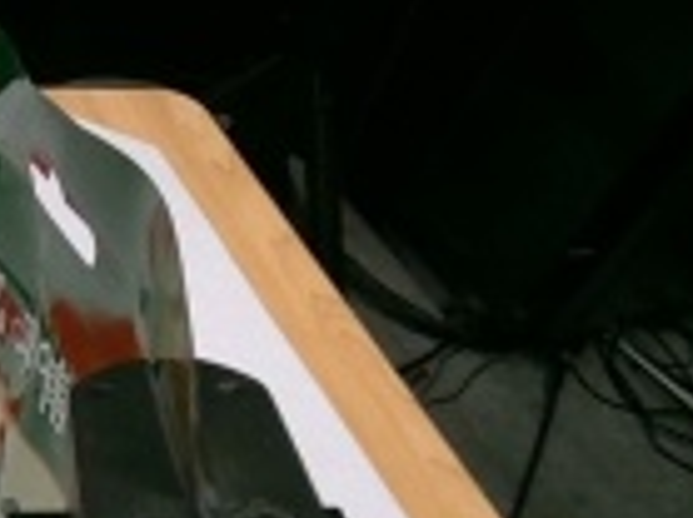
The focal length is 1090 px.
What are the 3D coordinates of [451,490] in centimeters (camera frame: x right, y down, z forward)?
(5.1, 11.7, 56.8)

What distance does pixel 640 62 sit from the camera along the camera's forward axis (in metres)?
1.586

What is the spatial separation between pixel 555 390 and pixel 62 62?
94.5 cm

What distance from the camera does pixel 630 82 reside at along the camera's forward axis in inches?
62.93

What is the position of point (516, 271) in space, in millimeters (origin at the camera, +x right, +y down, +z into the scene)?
(246, 23, 1786)

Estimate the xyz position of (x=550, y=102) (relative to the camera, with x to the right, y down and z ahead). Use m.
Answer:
(0.269, -0.214, 1.659)

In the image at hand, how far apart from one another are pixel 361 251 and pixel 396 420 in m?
1.315

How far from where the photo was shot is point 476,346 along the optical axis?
6.107 ft

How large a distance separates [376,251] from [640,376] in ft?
1.679

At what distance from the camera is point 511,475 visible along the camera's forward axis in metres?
1.681

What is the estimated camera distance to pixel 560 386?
190.5 cm

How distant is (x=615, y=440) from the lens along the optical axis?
6.120 ft

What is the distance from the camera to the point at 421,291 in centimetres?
189.6

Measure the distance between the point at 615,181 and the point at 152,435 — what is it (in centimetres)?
161.3

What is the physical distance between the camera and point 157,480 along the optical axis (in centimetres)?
8.6

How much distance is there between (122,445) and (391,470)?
478mm

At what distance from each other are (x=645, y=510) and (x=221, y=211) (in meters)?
1.285

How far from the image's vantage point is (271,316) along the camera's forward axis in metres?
0.607
